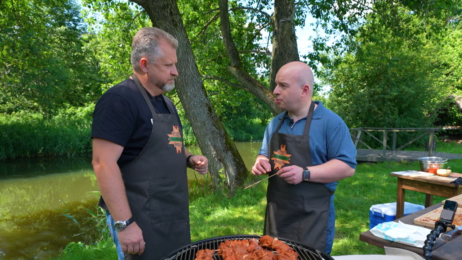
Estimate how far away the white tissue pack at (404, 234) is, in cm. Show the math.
Edges: (374, 226), (426, 239)
True size ≈ 31.7 cm
Size in pixels = √((426 - 374)² + (239 - 226)²) = 54 px
Focal length ≈ 310 px
Distance = focal length × true size / size in pixels = 310 × 31.7 / 54 = 182.0 cm
